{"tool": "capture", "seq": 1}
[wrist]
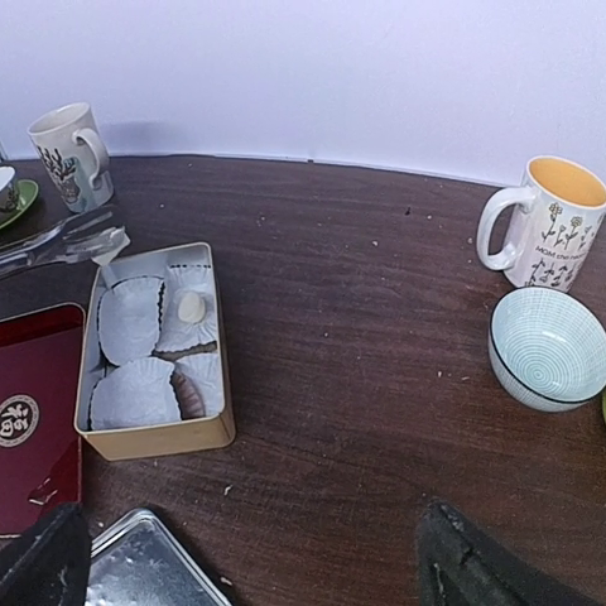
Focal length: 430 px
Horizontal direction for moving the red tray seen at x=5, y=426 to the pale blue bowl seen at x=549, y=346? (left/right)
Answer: right
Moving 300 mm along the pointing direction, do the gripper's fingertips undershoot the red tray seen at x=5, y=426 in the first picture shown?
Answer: no
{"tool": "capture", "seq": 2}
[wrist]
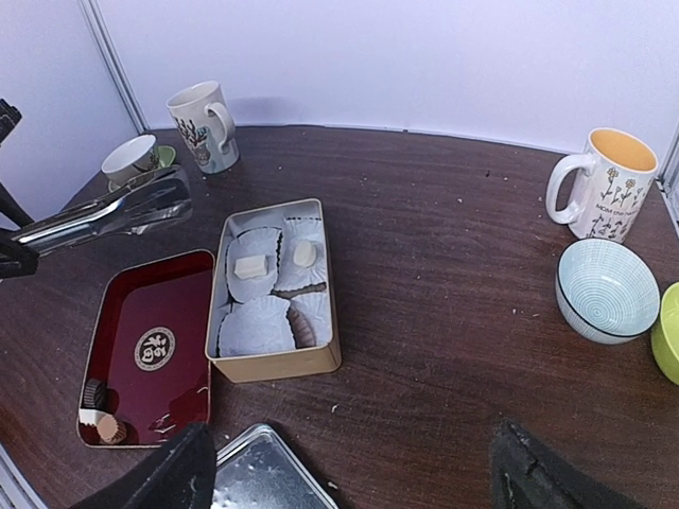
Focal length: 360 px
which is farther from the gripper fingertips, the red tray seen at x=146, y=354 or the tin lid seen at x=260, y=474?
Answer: the red tray
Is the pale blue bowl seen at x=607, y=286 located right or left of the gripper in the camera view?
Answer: right
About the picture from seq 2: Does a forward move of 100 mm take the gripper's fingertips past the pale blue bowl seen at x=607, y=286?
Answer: no
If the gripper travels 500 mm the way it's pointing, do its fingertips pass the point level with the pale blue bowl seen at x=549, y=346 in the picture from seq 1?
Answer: yes
